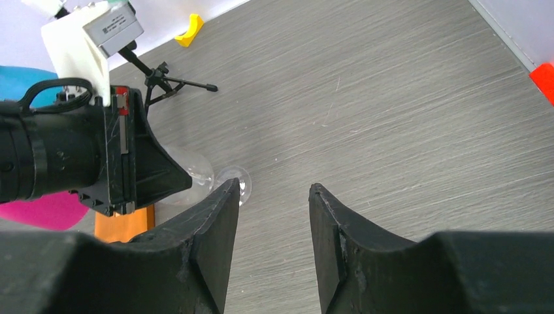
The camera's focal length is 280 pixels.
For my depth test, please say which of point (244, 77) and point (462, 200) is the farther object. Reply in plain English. Probably point (244, 77).
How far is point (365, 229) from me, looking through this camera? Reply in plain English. Maybe 8.5 centimetres.
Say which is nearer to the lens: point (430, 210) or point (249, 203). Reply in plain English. Point (430, 210), it seems.
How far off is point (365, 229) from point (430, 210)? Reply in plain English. About 32.8 centimetres.
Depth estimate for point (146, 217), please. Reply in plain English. Maybe 49.2 centimetres.
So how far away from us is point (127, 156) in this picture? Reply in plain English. I'd estimate 21.9 centimetres.
